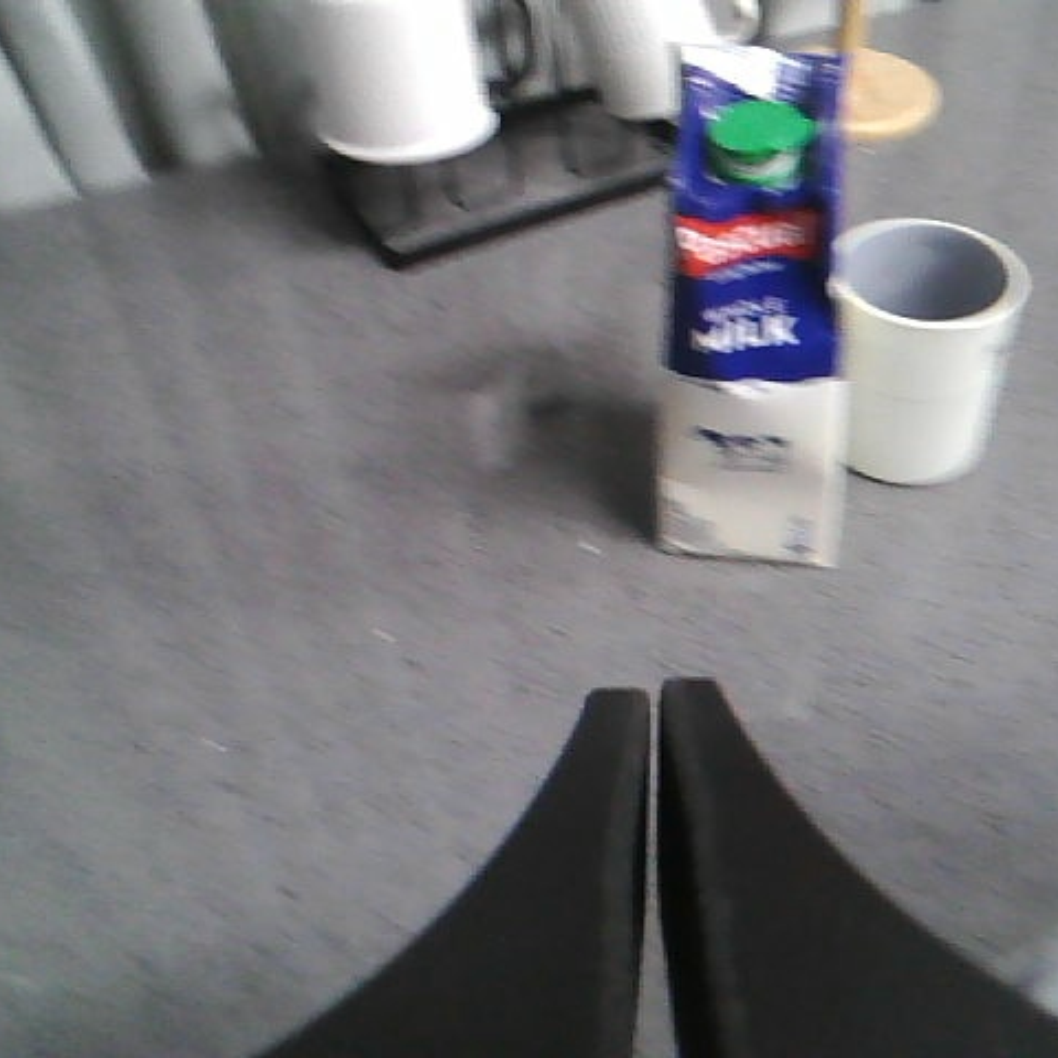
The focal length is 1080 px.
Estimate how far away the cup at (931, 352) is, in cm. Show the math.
Physical size ≈ 12.1 cm
Endpoints: (931, 221), (931, 483)
Size in the image = 483 - 221 = 262 px
Distance from the camera = focal length · physical size / size in the image = 1080 · 12.1 / 262 = 49.9 cm
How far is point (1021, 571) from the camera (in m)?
0.461
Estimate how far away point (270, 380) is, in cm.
57.8
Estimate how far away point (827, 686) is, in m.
0.433
